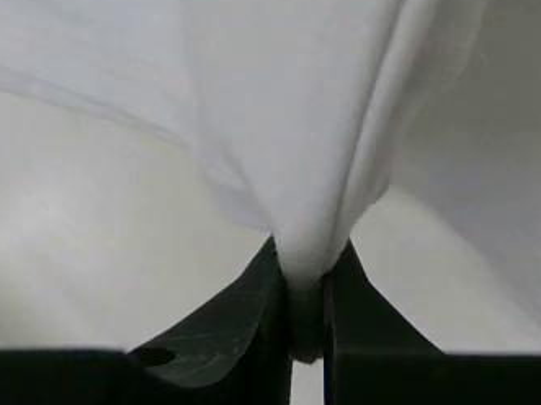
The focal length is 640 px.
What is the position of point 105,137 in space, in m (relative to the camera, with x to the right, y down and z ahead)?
(-0.061, -0.025, 0.247)

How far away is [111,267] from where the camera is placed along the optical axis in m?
0.299

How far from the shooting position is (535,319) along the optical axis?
18.7 centimetres

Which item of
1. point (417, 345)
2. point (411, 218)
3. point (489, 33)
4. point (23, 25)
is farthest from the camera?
point (23, 25)

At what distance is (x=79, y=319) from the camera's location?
34.7 centimetres

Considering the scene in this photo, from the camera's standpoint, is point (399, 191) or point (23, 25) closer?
point (399, 191)

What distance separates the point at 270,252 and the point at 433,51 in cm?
6.4

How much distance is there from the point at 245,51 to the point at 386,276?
87 millimetres

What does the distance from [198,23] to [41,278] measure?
206 mm

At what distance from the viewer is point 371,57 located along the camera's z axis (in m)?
0.147

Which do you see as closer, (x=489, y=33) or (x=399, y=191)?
(x=489, y=33)

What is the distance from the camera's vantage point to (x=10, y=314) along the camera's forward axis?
390 millimetres

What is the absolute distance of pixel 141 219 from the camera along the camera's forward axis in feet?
0.873

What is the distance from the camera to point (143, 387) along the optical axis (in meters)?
0.041

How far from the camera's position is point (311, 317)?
92 mm

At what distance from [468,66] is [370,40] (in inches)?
1.08

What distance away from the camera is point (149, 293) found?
0.967 feet

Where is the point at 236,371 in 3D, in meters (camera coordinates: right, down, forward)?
(-0.003, 0.018, 0.069)

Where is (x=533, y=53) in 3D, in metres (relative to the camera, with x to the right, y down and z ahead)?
(0.062, -0.035, 0.143)

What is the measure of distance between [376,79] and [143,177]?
0.412 feet

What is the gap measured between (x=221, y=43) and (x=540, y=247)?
0.106 meters

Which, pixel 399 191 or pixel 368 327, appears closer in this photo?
pixel 368 327

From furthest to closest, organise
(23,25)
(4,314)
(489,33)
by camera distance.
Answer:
(4,314) > (23,25) > (489,33)
